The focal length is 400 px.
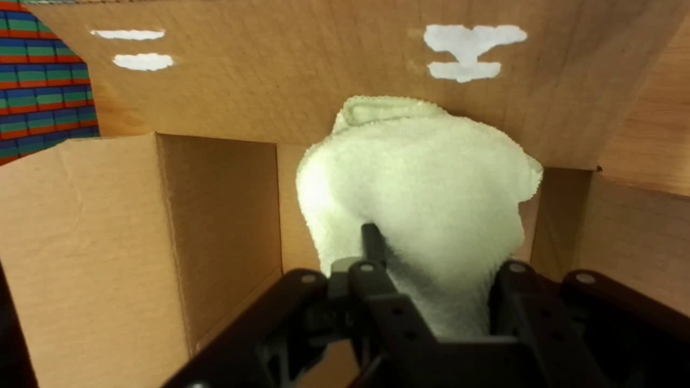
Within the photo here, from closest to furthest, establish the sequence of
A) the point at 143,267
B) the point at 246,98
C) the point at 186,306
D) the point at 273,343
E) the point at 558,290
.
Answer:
the point at 273,343, the point at 558,290, the point at 246,98, the point at 143,267, the point at 186,306

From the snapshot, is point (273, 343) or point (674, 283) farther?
point (674, 283)

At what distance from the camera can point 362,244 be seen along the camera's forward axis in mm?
153

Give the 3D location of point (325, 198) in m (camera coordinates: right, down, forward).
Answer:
(-0.009, 0.001, 0.168)

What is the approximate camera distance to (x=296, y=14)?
5.68 inches

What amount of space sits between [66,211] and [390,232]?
0.794 feet

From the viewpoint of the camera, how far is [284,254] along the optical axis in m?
0.488

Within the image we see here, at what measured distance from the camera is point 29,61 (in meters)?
0.694

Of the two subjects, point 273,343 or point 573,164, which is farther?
point 573,164

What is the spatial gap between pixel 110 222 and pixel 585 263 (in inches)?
16.11

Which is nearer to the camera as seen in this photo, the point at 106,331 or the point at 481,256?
the point at 481,256

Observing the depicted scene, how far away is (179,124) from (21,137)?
2.071ft

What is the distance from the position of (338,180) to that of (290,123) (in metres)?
0.071

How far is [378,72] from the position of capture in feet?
0.544

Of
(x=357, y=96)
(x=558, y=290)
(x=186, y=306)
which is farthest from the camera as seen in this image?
(x=186, y=306)

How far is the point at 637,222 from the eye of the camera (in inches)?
13.66

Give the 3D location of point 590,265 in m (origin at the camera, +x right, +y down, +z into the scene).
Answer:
(0.230, 0.066, 0.374)

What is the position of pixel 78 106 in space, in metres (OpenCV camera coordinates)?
(-0.525, -0.176, 0.777)

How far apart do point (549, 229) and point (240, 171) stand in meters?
0.289

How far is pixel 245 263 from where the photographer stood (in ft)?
1.359

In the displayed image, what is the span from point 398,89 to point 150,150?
0.197m

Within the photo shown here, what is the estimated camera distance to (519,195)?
164mm

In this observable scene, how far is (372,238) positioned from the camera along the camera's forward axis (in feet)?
0.493
